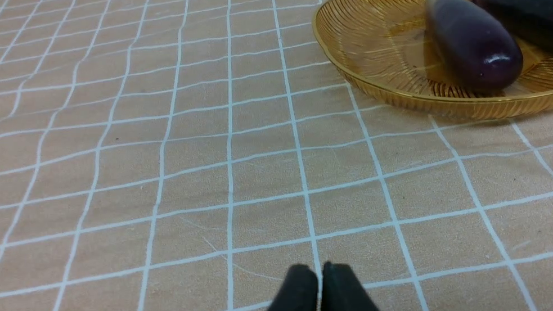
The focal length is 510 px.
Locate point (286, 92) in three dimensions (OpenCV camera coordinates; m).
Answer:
(0.008, -0.050, 0.409)

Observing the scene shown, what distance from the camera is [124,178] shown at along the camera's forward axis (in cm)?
36.0

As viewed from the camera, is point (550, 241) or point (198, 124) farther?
point (198, 124)

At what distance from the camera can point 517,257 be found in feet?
0.816

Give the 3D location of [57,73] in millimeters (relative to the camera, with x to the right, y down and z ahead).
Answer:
(-208, -77, 503)

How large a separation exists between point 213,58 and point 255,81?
66 millimetres

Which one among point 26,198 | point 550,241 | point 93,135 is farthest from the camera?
point 93,135

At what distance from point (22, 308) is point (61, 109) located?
0.208 m

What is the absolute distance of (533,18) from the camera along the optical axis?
14.65 inches

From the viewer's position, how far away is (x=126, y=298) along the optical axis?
0.277 m

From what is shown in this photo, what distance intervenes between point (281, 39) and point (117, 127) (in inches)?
6.72

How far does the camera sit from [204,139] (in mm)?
378

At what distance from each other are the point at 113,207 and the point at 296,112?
146 millimetres

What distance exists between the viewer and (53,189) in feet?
1.199

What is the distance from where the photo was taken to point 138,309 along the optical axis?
27.0 cm

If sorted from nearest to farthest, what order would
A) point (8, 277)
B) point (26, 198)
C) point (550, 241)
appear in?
point (550, 241)
point (8, 277)
point (26, 198)

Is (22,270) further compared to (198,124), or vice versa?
(198,124)

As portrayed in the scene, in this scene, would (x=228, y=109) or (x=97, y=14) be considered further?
(x=97, y=14)

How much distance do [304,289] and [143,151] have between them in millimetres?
302

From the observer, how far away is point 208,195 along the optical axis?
330 millimetres

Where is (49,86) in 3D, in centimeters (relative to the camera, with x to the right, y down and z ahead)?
(-20.7, -6.3, 48.5)

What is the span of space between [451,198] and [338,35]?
19.7 cm

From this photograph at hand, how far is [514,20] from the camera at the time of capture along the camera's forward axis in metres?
0.389
